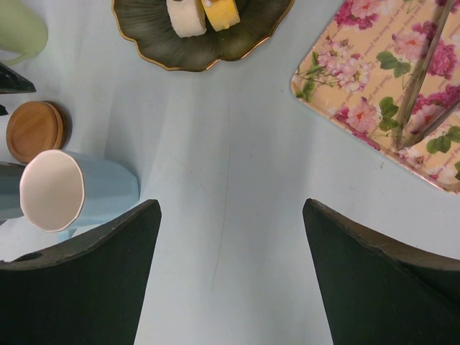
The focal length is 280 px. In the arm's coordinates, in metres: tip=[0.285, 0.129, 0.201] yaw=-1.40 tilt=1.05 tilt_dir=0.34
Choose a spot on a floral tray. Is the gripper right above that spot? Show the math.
Floral tray: pixel (374, 80)
Spot straight below the gripper: (277, 209)
Offset right in the image ≈ 0.109 m
Offset up in the image ≈ 0.138 m
Image right, in the arm's axes = (cos(yaw), sin(yaw)) = (cos(-1.40), sin(-1.40)) = (0.170, -0.985)
Image up, in the arm's axes = (-sin(yaw), cos(yaw)) = (0.985, 0.170)
Move = offset right · image right + offset up · image up = 0.109 · (0.170, -0.985) + 0.138 · (0.985, 0.170) = (0.154, -0.084) m
New position = tip + move = (0.285, 0.129) + (0.154, -0.084) = (0.439, 0.045) m
Length of the move = √(0.154² + (-0.084)²) = 0.175 m
Lined up (within 0.02 m)? 0.175 ≥ 0.02, so no
